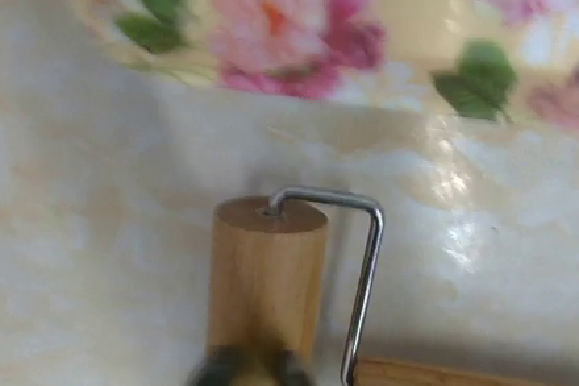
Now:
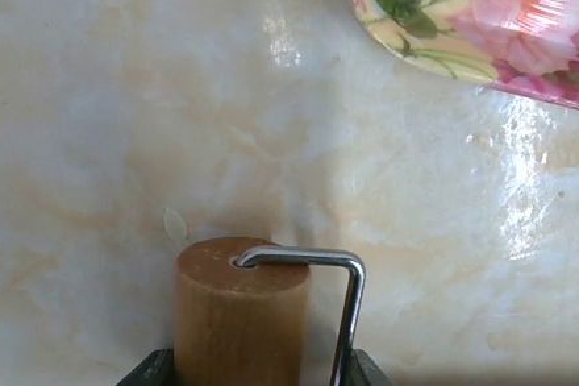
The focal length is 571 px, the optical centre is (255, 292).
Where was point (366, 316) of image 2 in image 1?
hidden
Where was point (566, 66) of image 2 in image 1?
[303, 61]
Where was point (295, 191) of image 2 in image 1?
[131, 184]
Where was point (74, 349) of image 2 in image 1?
[4, 312]
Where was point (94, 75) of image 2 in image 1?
out of view
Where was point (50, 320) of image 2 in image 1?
out of view
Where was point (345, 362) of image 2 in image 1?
on the gripper
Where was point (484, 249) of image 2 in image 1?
hidden
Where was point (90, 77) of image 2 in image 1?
out of view
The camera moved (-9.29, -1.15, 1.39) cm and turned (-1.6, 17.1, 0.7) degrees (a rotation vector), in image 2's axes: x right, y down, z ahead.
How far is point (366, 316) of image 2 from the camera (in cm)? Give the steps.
Same point in image 1: hidden, so can't triangulate
Depth ≈ 15.1 cm
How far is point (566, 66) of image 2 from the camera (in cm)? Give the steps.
Same point in image 1: (303, 61)
Lens distortion: small
Without the rotation = (303, 61) rotated by (1.6, -17.1, -0.7) degrees = (127, 38)
Disparity in x = 127 − 566 = -439 px
Pixels from centre = 127 − 255 = -128 px
Depth = (focal length × move right − pixels from centre × move ahead) ÷ disparity = (571 × (-9.29) − (-128) × 1.39) ÷ (-439) = (-5304.59 − (-177.92)) ÷ (-439) = -5126.67 ÷ (-439) = 11.7 cm
